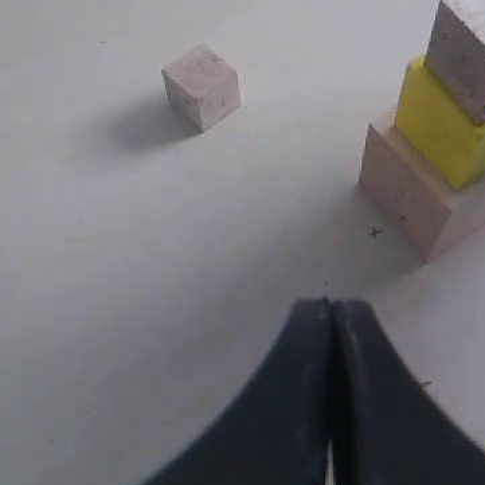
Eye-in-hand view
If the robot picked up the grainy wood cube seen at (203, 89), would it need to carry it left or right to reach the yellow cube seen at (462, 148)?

right

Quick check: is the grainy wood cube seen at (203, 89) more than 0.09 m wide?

No.

